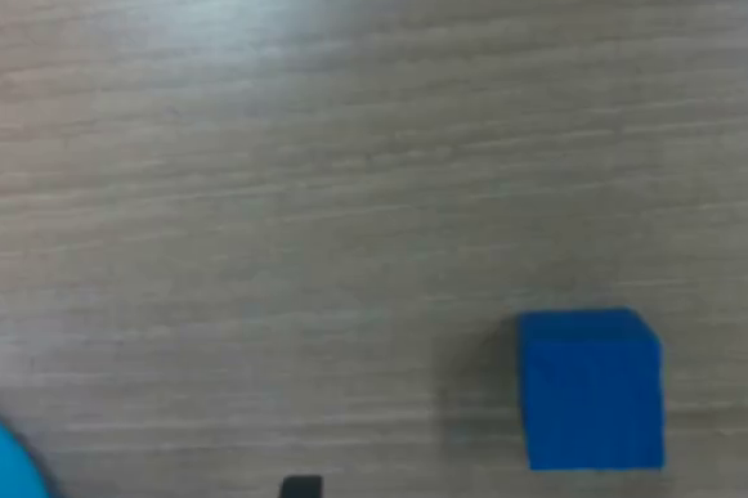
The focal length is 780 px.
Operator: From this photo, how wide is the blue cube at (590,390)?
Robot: 2.6 cm
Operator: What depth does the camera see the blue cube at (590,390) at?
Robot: 15.0 cm
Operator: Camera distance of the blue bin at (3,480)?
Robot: 18.1 cm
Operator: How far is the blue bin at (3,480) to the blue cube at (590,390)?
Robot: 13.3 cm
